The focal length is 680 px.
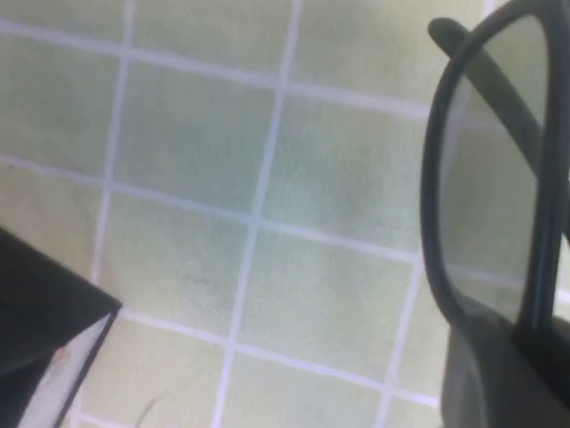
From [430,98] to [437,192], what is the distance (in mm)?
25

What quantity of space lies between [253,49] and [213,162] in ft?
0.112

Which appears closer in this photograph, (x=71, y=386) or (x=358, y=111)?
(x=358, y=111)

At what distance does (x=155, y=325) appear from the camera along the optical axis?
0.705ft

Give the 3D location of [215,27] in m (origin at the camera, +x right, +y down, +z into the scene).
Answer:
(-0.020, -0.053, 0.198)

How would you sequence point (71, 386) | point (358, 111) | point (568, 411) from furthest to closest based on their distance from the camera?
point (71, 386) → point (358, 111) → point (568, 411)

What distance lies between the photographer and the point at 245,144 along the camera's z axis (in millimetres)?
200

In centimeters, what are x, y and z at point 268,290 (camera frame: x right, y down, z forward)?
(-0.5, 2.3, 20.5)

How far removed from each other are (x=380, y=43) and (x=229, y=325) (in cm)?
9.4

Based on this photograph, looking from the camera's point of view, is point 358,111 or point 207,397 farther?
point 207,397

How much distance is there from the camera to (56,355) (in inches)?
7.21

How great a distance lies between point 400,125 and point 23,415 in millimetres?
133

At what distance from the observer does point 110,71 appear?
207 millimetres

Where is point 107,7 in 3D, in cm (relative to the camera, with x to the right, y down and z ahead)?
(-5.3, -6.1, 20.4)

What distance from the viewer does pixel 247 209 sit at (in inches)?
7.99

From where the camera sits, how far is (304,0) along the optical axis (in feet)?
0.628

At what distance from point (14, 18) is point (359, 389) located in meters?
0.154

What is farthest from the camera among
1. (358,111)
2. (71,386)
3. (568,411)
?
(71,386)

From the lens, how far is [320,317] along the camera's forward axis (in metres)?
0.202

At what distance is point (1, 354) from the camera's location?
161 millimetres

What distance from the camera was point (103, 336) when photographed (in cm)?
21.6

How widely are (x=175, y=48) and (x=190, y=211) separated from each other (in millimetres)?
48
